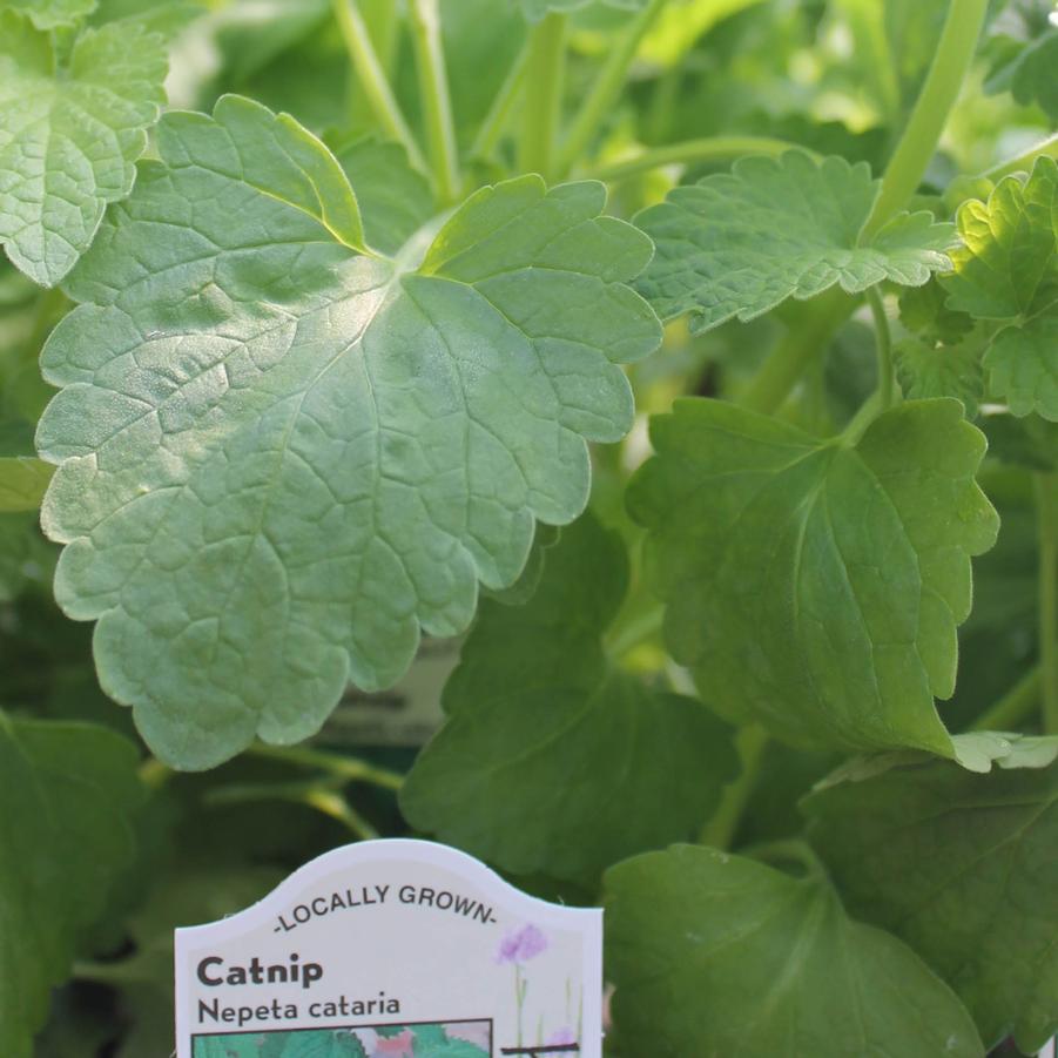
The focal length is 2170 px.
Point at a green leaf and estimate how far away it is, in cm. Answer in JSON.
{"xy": [315, 425], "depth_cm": 24.6}
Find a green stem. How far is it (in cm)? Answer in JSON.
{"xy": [1048, 597], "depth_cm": 31.2}
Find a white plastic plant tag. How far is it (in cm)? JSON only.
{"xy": [391, 966], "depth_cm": 25.1}
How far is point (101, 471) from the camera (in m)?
0.244
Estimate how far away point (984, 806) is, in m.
0.276
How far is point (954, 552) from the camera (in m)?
0.252
